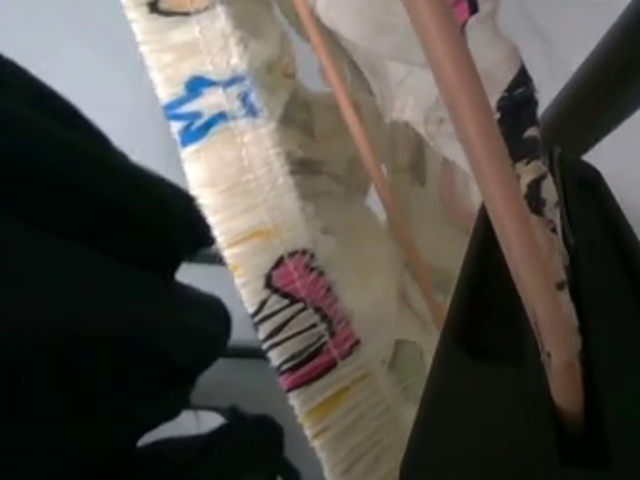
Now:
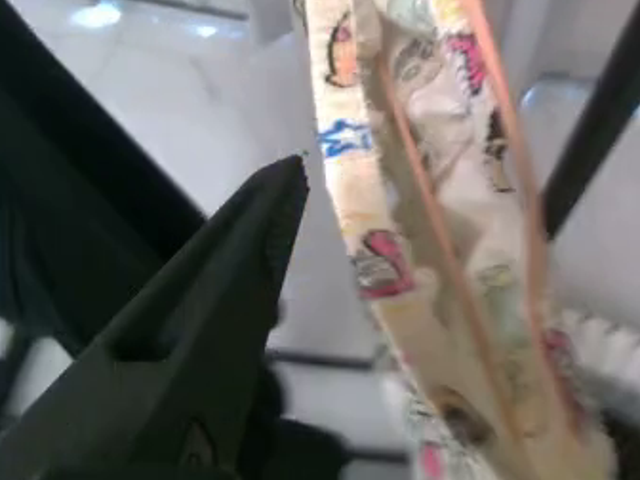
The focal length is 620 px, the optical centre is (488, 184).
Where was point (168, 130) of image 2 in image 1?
[63, 4]
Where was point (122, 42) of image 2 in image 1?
out of view
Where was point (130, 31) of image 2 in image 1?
out of view
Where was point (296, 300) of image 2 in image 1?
hidden
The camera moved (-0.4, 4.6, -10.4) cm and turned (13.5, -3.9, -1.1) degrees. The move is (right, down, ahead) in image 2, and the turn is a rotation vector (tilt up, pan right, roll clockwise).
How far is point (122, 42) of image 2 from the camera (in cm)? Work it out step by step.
Same point in image 1: out of view, so can't triangulate
Depth ≈ 132.1 cm
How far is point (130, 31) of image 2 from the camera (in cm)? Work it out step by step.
Same point in image 1: out of view, so can't triangulate
Depth ≈ 133.4 cm
